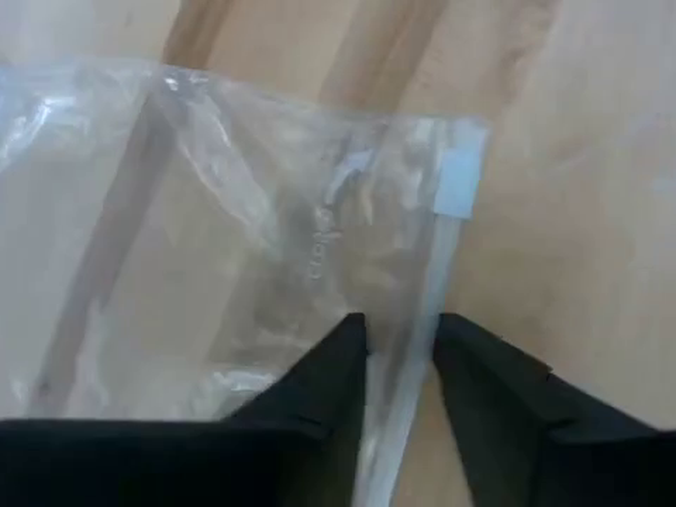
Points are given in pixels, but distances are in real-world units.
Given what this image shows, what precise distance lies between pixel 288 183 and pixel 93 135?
0.044 meters

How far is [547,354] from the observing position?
0.083 metres

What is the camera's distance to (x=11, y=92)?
10.2 centimetres

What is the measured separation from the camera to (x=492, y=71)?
8.0 cm

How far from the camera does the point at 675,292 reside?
8.0 centimetres

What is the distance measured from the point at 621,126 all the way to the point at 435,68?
34 millimetres

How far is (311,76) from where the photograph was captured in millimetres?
88

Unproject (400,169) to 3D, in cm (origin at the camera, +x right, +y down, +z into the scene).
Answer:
(1.2, -1.6, 8.7)

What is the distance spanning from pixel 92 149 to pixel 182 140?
0.021m

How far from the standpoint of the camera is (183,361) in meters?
0.100

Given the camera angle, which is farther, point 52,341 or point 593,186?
point 52,341

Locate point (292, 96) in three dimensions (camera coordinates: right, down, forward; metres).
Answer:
(-0.009, -0.031, 0.089)

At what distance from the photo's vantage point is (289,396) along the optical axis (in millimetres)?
66

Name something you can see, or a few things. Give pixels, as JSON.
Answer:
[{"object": "clear plastic bag", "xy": [175, 241]}]

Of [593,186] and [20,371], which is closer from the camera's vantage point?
[593,186]

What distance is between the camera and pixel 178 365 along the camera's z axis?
10.0 centimetres

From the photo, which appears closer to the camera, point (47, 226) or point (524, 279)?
point (524, 279)

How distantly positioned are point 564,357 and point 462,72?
55 mm
